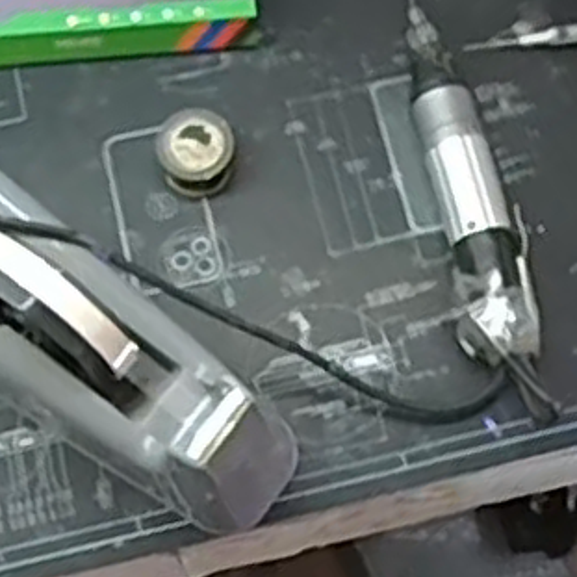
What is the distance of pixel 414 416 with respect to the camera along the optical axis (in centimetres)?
54.2

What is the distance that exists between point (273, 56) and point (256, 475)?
22.6 centimetres

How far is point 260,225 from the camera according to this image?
578 mm

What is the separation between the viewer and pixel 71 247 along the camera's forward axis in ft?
1.606

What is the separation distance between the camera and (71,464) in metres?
0.537

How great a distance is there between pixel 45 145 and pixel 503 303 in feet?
0.817

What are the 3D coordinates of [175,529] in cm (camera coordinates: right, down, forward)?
(-5.3, 11.3, 52.7)

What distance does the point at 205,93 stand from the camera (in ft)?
1.963

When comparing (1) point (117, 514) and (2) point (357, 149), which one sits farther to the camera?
(2) point (357, 149)

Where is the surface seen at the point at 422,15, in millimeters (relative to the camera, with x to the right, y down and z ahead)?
(70, -143, 595)

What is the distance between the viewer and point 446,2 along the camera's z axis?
619 millimetres

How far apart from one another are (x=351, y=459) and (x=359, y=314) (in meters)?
0.073

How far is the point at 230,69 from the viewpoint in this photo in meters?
0.603

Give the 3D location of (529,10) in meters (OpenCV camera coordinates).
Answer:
(0.132, -0.152, 0.615)

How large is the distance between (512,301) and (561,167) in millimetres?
96

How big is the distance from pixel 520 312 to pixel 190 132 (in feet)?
0.610

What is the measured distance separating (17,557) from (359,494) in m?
0.162

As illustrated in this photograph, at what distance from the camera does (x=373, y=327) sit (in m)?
0.559

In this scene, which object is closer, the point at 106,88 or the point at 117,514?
the point at 117,514

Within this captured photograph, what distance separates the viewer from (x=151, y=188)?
584 mm
